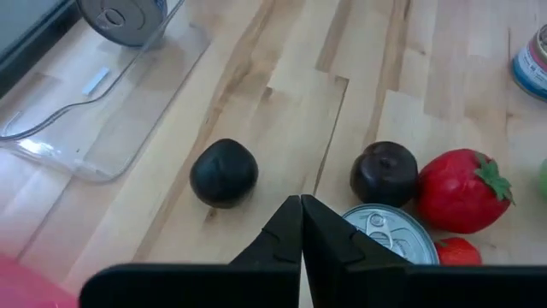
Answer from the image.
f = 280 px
Planning a pinch grasp on the dark round fruit: how wide is it (cm)? Just the number. Answer: 5.4
Please report the distance between the lens and the dark round fruit. Give it in cm. Just the number. Answer: 21.5
How wide does the dark plum measure (cm)? Just the number. Answer: 5.1
Estimate, in the real 3D scene, the distance from the dark plum at [384, 174] to the strawberry at [462, 192]. Give it in cm. Just the number. Answer: 5.7
